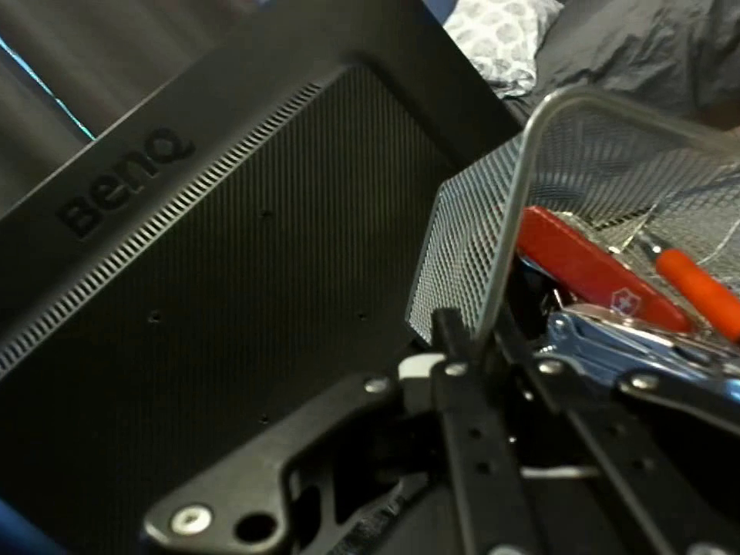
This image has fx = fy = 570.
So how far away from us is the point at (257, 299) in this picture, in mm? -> Depth: 386 mm.
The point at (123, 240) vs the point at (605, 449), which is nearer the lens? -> The point at (605, 449) is the nearer one.
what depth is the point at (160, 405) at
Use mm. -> That's 362 mm.
